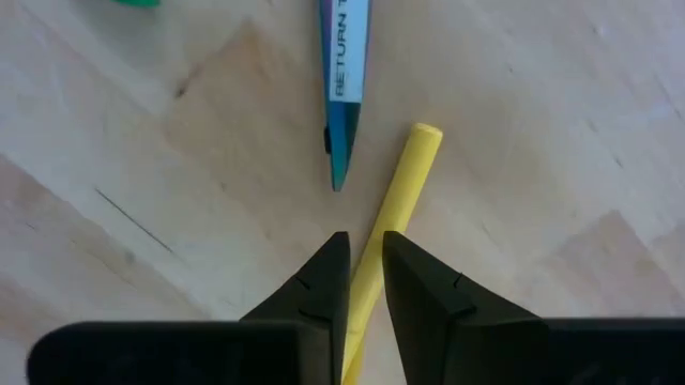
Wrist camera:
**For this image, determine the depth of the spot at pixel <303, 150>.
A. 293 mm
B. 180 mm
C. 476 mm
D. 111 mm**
D. 111 mm

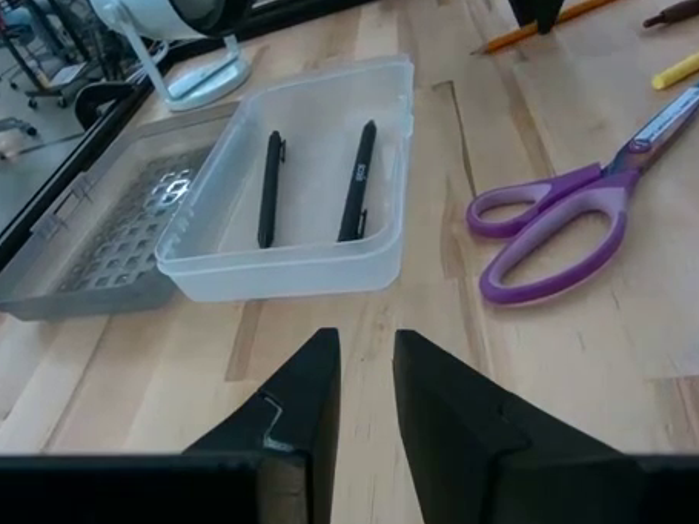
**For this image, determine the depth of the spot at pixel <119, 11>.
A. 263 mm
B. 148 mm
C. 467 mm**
C. 467 mm

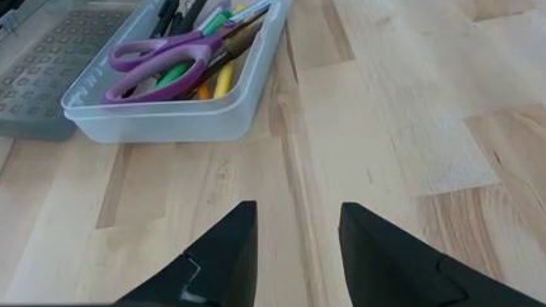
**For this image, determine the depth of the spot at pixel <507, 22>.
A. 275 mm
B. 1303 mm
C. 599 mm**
A. 275 mm

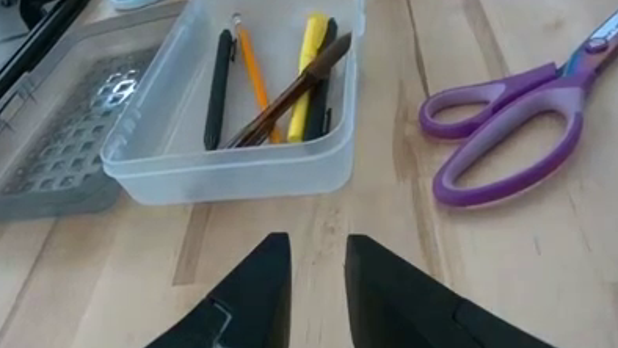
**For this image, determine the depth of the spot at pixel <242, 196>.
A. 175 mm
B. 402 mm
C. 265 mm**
C. 265 mm

